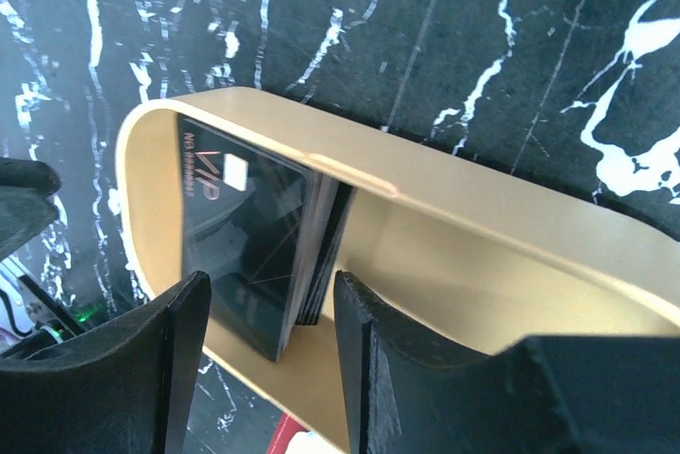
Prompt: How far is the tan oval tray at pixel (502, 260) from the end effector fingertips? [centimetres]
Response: 7.7 cm

